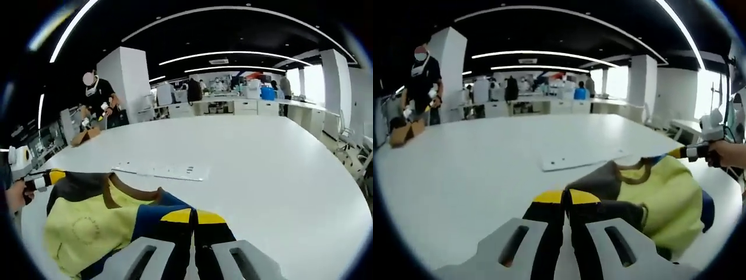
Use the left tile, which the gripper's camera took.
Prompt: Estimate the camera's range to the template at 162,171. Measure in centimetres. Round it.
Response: about 29 centimetres

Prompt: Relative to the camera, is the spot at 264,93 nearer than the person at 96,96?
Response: nope

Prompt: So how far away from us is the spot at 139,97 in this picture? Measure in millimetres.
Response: about 2510 millimetres

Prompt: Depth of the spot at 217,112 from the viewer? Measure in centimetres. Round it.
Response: about 430 centimetres

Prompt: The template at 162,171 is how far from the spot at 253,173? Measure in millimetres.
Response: about 207 millimetres

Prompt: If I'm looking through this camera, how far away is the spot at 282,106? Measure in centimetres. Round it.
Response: about 251 centimetres

